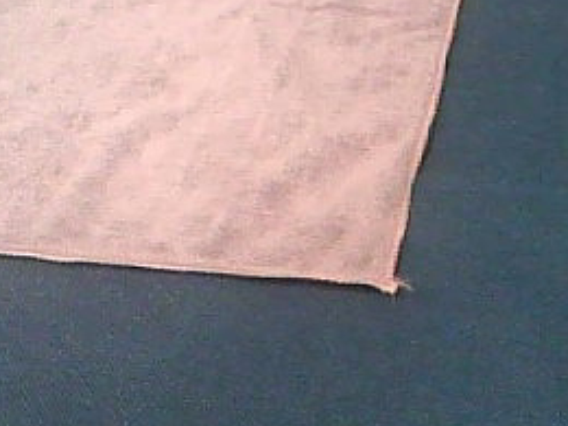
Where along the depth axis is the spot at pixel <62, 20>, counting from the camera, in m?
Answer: 0.584
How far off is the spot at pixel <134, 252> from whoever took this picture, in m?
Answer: 0.472
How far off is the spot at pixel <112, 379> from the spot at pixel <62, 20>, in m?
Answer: 0.229
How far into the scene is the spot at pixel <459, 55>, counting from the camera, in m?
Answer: 0.537
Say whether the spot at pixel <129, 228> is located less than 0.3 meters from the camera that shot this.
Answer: No.
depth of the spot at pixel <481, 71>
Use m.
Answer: 0.527
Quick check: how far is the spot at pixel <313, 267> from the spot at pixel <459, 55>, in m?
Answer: 0.149
